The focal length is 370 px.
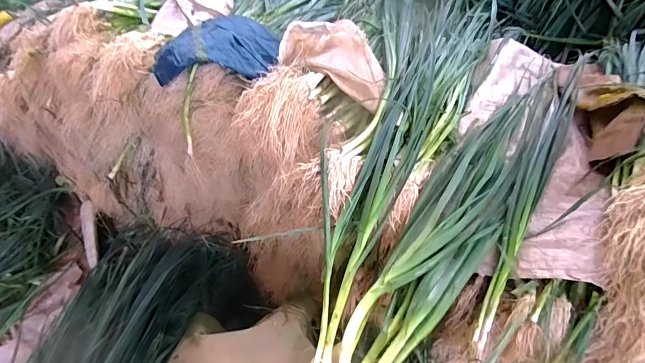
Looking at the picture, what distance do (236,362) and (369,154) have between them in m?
0.364

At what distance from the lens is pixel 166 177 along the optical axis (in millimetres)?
882

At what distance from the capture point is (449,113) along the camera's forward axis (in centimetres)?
67.9

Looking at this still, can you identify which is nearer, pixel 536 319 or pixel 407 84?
pixel 536 319

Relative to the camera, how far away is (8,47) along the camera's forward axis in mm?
1057

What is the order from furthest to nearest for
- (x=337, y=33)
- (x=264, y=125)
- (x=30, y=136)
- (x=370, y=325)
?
(x=30, y=136) → (x=337, y=33) → (x=264, y=125) → (x=370, y=325)

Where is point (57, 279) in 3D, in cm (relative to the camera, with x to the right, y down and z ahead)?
(-73.9, 27.2, 104.2)

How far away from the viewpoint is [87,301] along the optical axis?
37.27 inches

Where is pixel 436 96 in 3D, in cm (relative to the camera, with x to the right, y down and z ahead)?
(21.3, -16.0, 69.8)

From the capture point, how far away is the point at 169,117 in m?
0.730

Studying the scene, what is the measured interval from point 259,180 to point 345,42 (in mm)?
309

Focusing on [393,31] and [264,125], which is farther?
[393,31]

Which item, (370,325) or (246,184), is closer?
(370,325)

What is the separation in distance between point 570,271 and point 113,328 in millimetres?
819

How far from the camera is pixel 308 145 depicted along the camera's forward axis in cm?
62.4

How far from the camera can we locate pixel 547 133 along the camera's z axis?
668 mm

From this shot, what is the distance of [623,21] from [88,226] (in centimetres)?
158.0

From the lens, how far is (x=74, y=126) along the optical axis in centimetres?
85.1

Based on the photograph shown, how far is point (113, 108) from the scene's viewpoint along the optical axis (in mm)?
821

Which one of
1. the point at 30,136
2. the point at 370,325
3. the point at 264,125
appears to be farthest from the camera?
the point at 30,136

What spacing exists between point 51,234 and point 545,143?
4.292 feet

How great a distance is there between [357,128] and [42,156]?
99.7cm

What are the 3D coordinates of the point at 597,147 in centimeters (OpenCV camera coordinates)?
(46.2, -5.7, 62.5)
